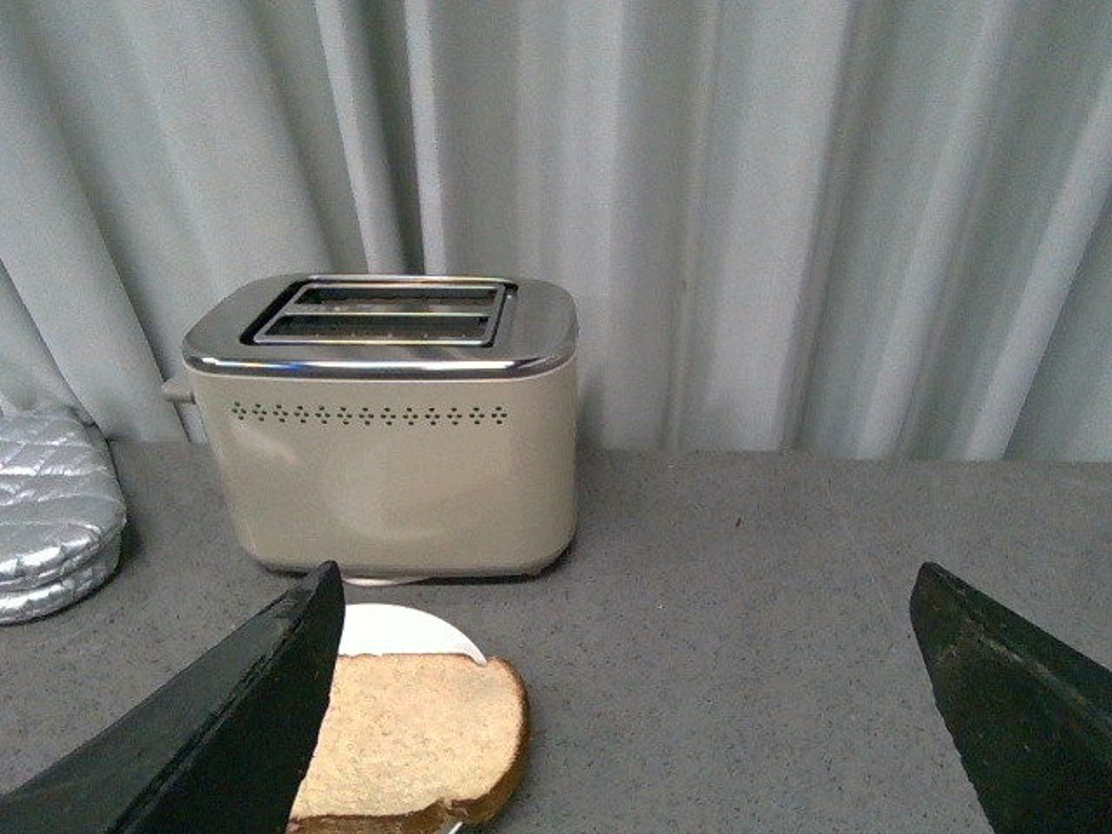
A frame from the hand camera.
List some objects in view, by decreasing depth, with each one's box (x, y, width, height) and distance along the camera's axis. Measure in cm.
white curtain: [0, 0, 1112, 459], 56.2 cm
silver quilted fabric: [0, 408, 125, 216], 50.0 cm
white plate: [339, 603, 147, 231], 45.1 cm
beige toaster: [169, 275, 408, 304], 42.3 cm
bread slice: [287, 655, 241, 179], 36.5 cm

